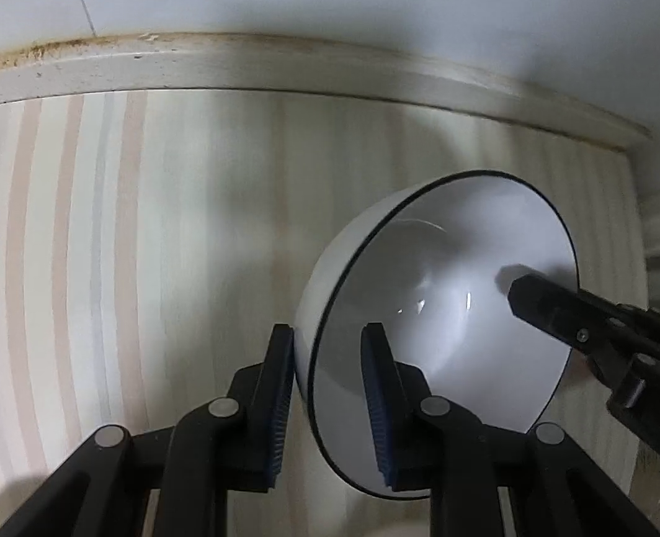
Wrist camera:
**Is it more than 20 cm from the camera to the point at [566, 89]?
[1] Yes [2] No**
1

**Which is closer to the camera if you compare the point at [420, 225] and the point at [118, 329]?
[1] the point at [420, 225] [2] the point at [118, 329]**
1

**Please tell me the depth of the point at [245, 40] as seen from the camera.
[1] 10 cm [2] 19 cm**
2

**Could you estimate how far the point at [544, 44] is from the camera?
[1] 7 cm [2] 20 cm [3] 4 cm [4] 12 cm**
2

